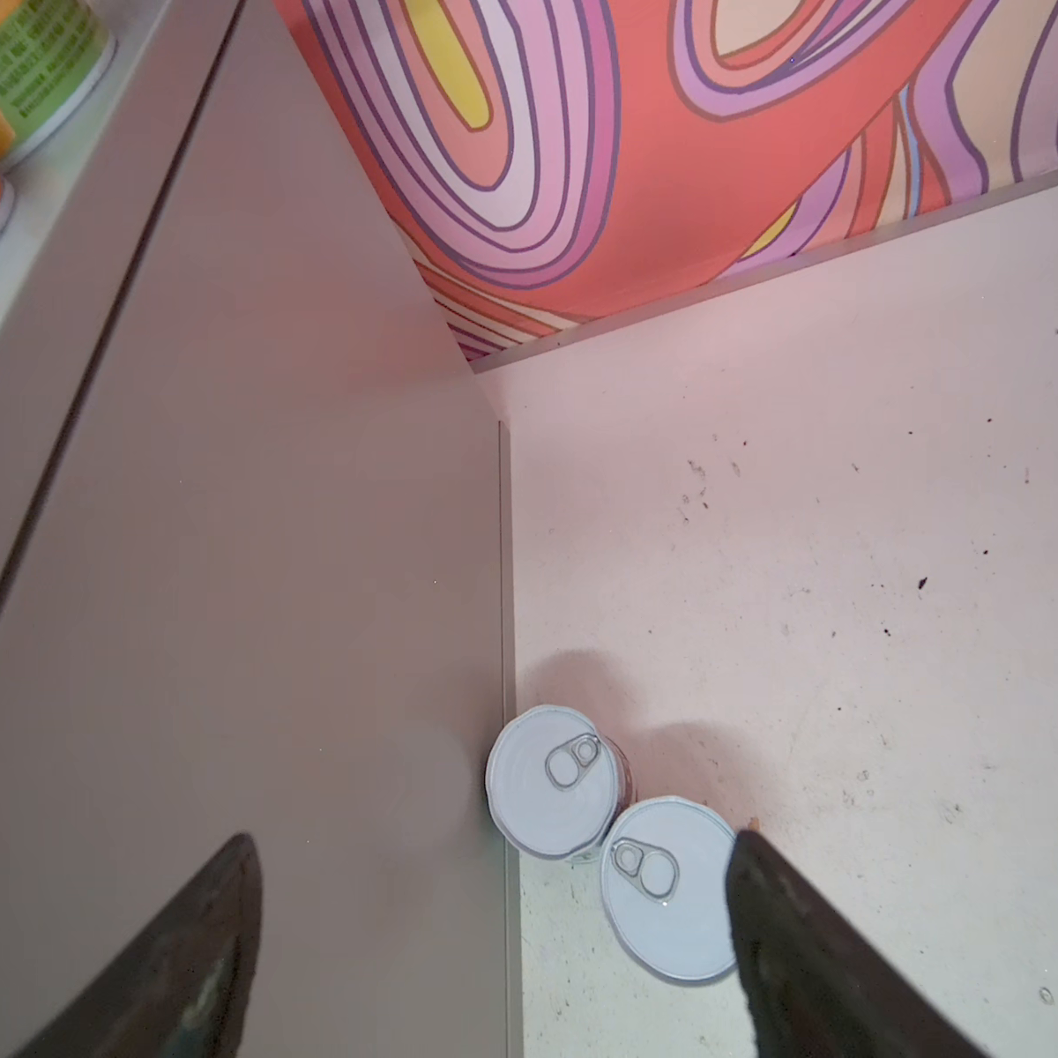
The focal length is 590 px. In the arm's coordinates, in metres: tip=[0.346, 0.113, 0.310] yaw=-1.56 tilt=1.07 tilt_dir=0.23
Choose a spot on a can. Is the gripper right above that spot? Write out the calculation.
Can: at (561, 784)
Spot straight below the gripper: (666, 900)
Offset right in the image ≈ -0.047 m
Offset up in the image ≈ 0.053 m
Image right, in the arm's axes = (cos(yaw), sin(yaw)) = (cos(-1.56), sin(-1.56)) = (0.011, -1.000)
Image up, in the arm's axes = (-sin(yaw), cos(yaw)) = (1.000, 0.011)
Move = offset right × image right + offset up × image up = -0.047 × (0.011, -1.000) + 0.053 × (1.000, 0.011) = (0.052, 0.048) m
New position = tip + move = (0.346, 0.113) + (0.052, 0.048) = (0.398, 0.161) m
Distance to move = √(0.052² + 0.048²) = 0.071 m
Lined up (within 0.02 m)? 0.071 ≥ 0.02, so no
